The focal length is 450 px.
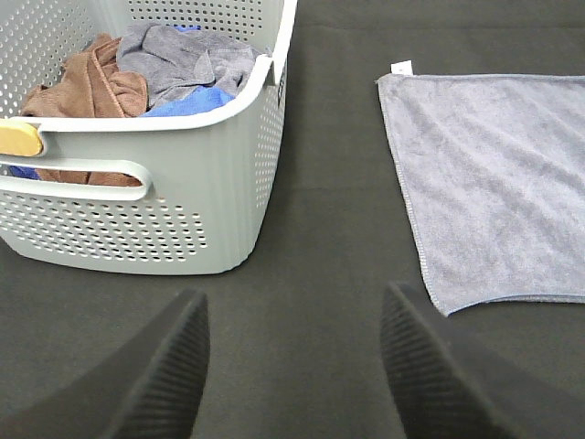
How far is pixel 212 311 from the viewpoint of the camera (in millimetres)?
389

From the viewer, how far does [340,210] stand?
18.10 inches

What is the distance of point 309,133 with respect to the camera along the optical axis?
532mm

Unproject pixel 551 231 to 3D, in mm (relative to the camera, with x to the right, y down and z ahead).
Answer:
(254, 31, 443)

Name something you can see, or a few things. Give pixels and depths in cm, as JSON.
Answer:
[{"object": "brown cloth", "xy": [87, 87], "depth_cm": 47.9}, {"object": "grey cloth", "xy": [183, 59], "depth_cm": 50.2}, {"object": "blue cloth", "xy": [188, 101], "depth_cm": 45.8}]

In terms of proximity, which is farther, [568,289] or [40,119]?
[568,289]

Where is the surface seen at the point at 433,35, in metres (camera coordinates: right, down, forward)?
(0.210, -0.241, 0.667)

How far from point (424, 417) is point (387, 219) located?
370 mm

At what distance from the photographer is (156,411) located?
79 millimetres

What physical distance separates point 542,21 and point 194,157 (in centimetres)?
65.0

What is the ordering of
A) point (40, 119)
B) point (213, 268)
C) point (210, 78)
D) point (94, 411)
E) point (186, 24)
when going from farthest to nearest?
1. point (186, 24)
2. point (210, 78)
3. point (213, 268)
4. point (40, 119)
5. point (94, 411)

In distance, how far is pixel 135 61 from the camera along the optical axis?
49.5cm

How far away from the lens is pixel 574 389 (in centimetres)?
35.2

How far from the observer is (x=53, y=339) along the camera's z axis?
37.4 centimetres

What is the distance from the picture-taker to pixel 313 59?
2.057ft

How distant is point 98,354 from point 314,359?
0.572 feet

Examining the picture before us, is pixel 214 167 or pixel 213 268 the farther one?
pixel 213 268

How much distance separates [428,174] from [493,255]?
111mm
